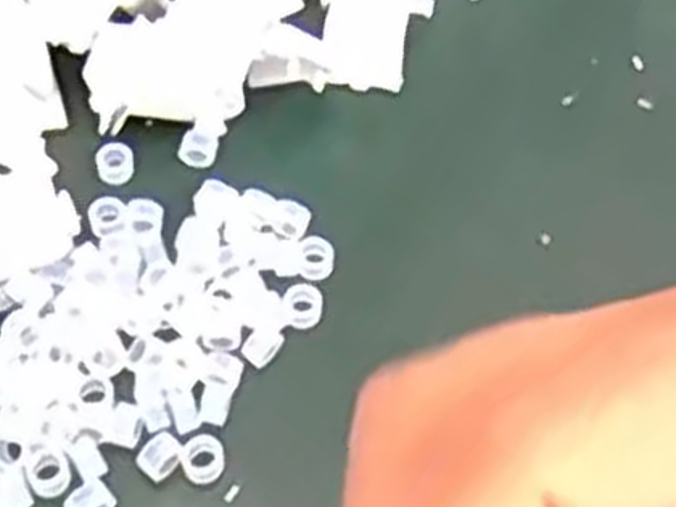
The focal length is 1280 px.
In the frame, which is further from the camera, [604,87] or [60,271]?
[604,87]

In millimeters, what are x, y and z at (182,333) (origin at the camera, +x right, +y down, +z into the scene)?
(-34, 17, 285)

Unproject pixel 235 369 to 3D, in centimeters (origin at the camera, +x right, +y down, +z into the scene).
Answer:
(-2.2, 2.5, 28.4)

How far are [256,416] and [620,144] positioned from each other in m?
0.118

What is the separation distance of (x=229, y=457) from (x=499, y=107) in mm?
117

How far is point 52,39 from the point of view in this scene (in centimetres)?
32.2

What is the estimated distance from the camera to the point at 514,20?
0.347 metres

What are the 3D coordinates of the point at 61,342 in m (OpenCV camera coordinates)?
(-0.060, 0.019, 0.283)

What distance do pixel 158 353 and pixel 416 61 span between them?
0.106 metres

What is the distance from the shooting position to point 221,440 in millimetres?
278

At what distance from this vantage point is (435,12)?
34.1 centimetres

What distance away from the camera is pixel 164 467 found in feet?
0.896

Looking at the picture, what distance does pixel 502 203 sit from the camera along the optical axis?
0.313 m

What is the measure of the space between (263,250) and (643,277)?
3.56 inches

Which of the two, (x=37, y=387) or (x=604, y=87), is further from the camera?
(x=604, y=87)

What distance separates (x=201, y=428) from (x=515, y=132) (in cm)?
11.2

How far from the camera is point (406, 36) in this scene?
33.6 cm

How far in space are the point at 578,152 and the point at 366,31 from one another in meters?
0.064

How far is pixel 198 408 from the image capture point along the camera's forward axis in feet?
0.916

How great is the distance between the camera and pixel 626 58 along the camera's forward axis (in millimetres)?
338
